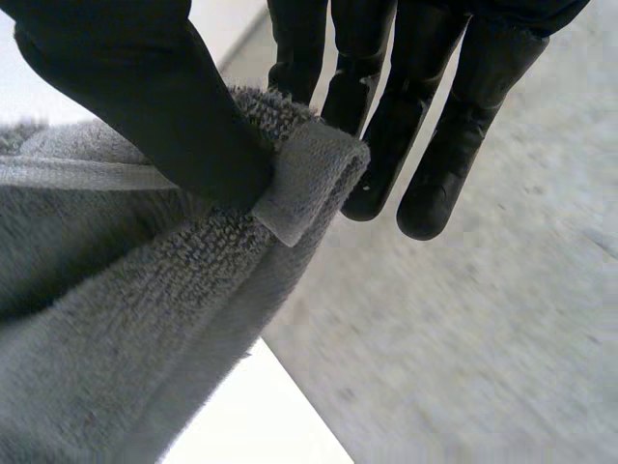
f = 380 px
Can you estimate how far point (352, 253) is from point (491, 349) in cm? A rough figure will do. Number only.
30
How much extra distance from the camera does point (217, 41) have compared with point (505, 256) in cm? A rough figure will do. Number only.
33
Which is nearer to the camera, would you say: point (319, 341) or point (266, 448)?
point (266, 448)
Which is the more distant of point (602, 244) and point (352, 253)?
point (352, 253)
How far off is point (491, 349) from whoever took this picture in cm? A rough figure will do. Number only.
64
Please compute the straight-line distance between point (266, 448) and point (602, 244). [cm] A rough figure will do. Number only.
63
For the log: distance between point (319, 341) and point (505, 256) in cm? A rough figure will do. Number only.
38
